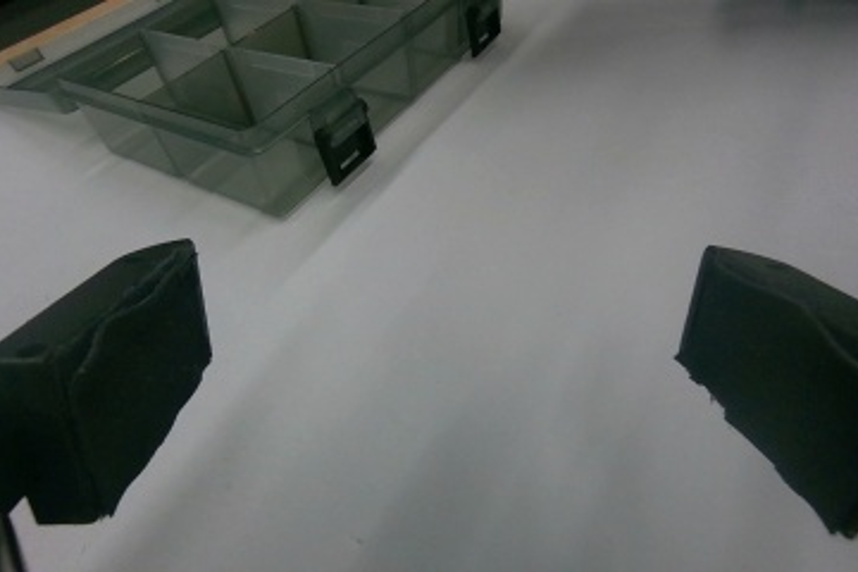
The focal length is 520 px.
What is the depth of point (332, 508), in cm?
13.0
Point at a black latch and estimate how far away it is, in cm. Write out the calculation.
Location: (342, 129)
Edge pixels: (334, 95), (351, 170)
Size in pixels = sqrt((351 - 334)**2 + (170 - 95)**2) = 77 px
Real size ~ 3.1 cm
Distance from the camera = focal length * real size / size in pixels = 520 * 3.1 / 77 = 20.9 cm
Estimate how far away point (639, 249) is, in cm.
17.4
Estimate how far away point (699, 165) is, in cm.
19.8
